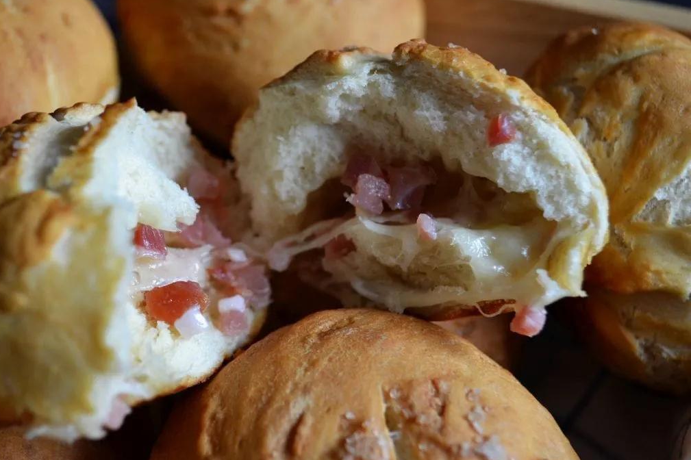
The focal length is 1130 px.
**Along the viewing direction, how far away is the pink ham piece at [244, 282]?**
235 mm

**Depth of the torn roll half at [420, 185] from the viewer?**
231 mm

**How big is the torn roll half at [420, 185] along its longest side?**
76 mm

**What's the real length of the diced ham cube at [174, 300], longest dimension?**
12 mm

